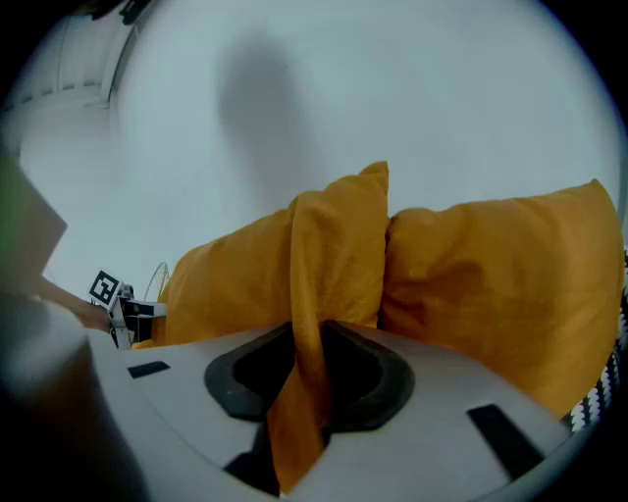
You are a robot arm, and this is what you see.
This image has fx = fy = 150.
<question>Between pixel (287,174) and pixel (268,333), which is at greater depth?
A) pixel (287,174)
B) pixel (268,333)</question>
<answer>A</answer>
<question>Between pixel (430,163) and pixel (356,278), which is at greater depth?
A) pixel (356,278)
B) pixel (430,163)</question>
<answer>B</answer>
<question>Between pixel (310,258) and pixel (265,147), which is at greater depth?
A) pixel (310,258)
B) pixel (265,147)</question>
<answer>B</answer>
<question>At what distance from the camera does pixel (267,207) appear?
A) 14 in
B) 10 in
C) 19 in</question>
<answer>A</answer>
<question>Let me check the distance from pixel (267,207) to pixel (430,163).
A) 46 in
B) 14 in
C) 31 in
D) 21 in</question>
<answer>B</answer>
<question>How far does pixel (287,174) sit from pixel (356,278)?
A) 5 in
B) 11 in
C) 1 in
D) 2 in</question>
<answer>B</answer>
